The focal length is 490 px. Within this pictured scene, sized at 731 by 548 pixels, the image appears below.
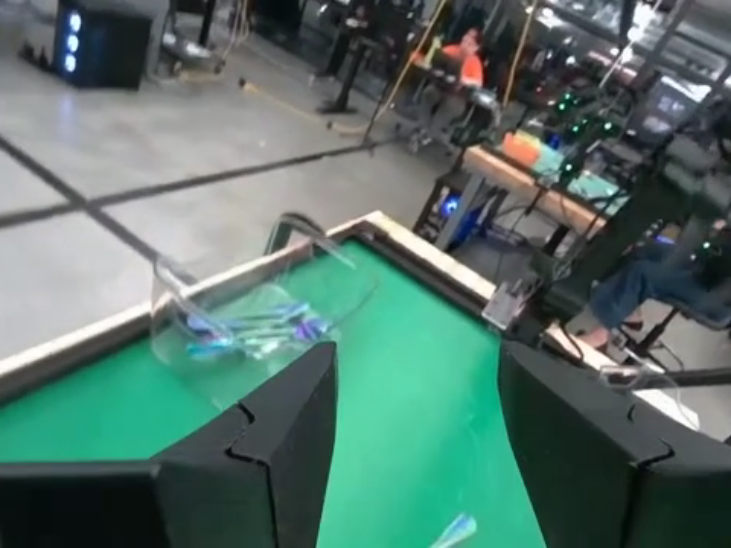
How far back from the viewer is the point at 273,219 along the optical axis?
2.621 metres

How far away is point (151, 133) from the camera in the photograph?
2.842m

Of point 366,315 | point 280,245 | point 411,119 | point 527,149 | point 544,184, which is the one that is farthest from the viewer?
point 411,119

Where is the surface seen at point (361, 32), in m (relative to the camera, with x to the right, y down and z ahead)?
(-0.031, -2.038, 4.169)

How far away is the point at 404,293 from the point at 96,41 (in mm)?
2898

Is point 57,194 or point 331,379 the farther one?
point 57,194

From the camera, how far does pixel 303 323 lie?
0.659 metres

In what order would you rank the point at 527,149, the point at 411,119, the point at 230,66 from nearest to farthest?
the point at 527,149, the point at 230,66, the point at 411,119

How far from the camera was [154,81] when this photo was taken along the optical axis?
351.9cm

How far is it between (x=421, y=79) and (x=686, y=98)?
234.3cm

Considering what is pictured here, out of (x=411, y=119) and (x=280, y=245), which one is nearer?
(x=280, y=245)

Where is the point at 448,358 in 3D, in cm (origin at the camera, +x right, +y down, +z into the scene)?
(12.6, 12.8, 74.5)

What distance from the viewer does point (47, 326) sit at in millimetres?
1514

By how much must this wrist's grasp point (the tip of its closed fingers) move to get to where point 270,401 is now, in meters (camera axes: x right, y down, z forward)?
(-0.027, -0.001, -0.033)

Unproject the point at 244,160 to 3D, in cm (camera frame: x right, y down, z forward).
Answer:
(-74.2, -69.5, 304.4)

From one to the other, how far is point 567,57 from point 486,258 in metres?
2.840

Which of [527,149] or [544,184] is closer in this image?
[544,184]

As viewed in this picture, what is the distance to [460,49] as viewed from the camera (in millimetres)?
4222

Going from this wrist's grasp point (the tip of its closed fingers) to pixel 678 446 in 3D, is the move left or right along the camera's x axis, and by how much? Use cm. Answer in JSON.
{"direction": "right", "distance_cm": 2.8}

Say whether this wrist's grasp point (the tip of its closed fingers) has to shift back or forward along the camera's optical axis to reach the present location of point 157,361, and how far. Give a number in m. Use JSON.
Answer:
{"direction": "forward", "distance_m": 0.415}

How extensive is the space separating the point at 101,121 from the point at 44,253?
1.265 metres

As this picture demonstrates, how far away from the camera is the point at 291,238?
2.747ft

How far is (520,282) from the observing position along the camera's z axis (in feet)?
3.286

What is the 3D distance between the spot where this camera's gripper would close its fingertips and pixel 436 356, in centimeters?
63.9

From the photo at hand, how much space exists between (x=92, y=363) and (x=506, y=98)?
15.231 ft

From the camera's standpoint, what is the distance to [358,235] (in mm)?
943

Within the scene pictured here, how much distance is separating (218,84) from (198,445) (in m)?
4.390
